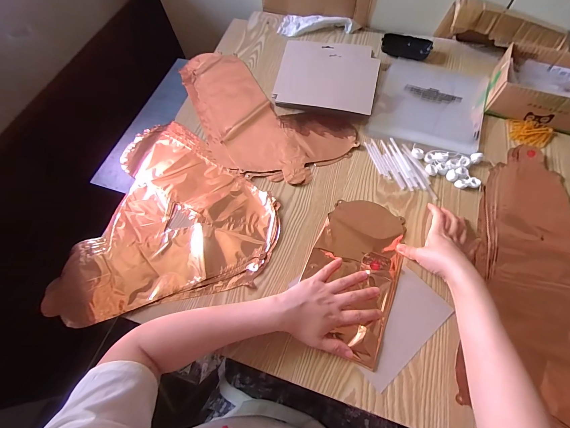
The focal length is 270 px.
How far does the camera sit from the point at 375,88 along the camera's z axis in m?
0.567

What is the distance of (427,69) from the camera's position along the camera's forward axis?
2.043ft

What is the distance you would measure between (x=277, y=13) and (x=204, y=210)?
605 mm

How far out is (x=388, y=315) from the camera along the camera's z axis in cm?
40.8

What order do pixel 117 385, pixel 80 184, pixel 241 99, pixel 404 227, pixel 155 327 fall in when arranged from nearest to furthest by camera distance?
pixel 117 385 → pixel 155 327 → pixel 404 227 → pixel 241 99 → pixel 80 184

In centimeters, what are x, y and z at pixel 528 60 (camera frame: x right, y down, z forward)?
(48.4, -30.5, 53.2)

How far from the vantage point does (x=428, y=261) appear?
1.282 feet

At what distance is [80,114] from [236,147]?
15.91 inches

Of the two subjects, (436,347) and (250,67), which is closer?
(436,347)

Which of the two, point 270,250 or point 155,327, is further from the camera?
point 270,250

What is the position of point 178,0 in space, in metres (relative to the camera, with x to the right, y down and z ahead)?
(-0.358, -0.715, 0.901)

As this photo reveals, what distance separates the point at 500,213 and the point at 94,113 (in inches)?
36.33

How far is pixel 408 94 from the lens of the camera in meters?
0.578

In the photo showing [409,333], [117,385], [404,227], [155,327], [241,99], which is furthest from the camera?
[241,99]

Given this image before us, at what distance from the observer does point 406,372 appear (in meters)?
0.379

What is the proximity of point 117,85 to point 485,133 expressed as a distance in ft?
3.127

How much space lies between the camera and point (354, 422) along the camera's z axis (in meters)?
0.464

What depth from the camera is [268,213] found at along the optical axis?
0.485 m

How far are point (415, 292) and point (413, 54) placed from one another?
1.797ft

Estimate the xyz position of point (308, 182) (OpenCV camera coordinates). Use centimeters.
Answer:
(4.6, -6.1, 51.6)

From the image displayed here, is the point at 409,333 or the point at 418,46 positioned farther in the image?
the point at 418,46

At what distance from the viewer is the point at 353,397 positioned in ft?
1.207

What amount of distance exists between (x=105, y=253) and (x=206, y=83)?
447 mm
